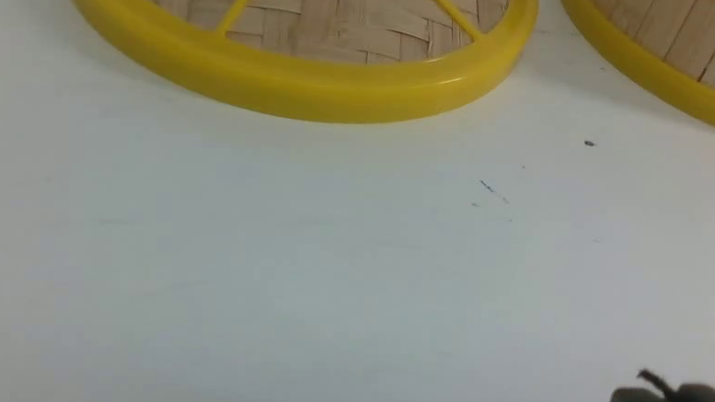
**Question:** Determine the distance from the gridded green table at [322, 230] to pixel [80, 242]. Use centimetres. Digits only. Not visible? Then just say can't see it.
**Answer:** can't see it

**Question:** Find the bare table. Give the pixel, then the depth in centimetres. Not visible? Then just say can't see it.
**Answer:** [114, 311], 23.4 cm

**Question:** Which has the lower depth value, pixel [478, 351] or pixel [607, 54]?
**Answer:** pixel [478, 351]

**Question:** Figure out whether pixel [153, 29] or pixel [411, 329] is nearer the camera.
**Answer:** pixel [411, 329]

